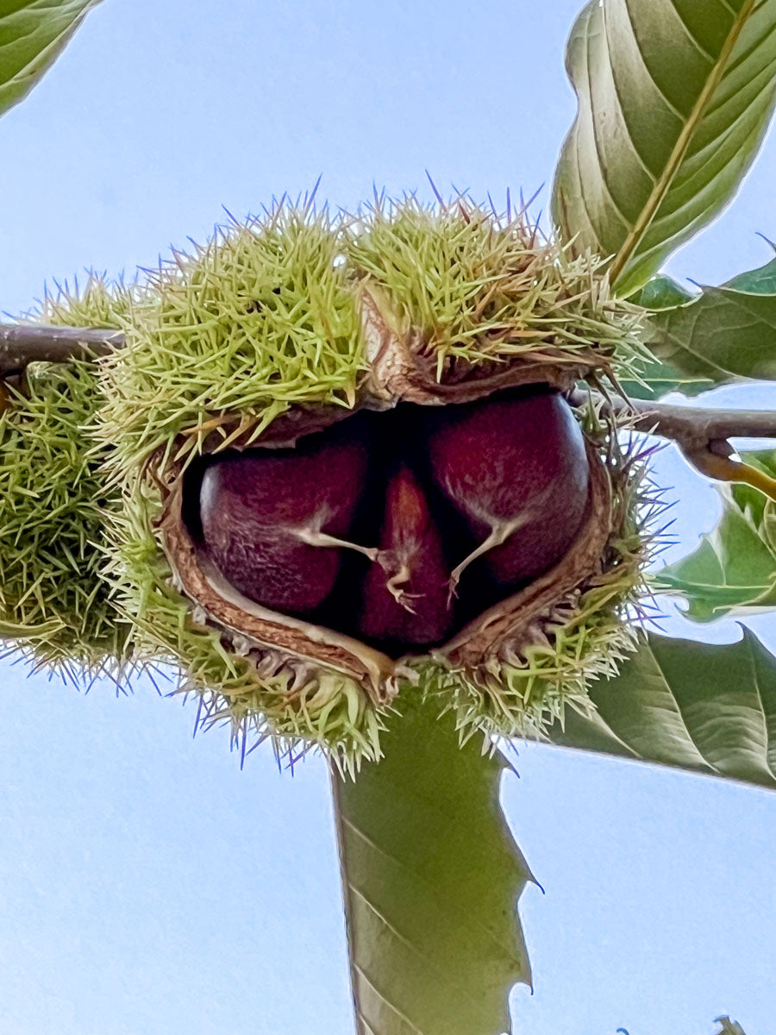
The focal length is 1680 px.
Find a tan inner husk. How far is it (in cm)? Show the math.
Position in the image: (342, 646)
Edges: (184, 593), (610, 487)
Size in the image = √((610 - 184)² + (593 - 487)²) = 439 px
True size ≈ 6.5 cm
Distance = focal length × true size / size in the image = 1680 × 6.5 / 439 = 24.9 cm
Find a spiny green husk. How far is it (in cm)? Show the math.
Position in the image: (312, 353)
Edges: (291, 750), (371, 212)
Size in the image = √((371 - 291)² + (750 - 212)²) = 544 px
True size ≈ 7.9 cm
Distance = focal length × true size / size in the image = 1680 × 7.9 / 544 = 24.4 cm
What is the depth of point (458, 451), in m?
0.247
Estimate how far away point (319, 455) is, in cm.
24.7
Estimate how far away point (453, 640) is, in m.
0.257
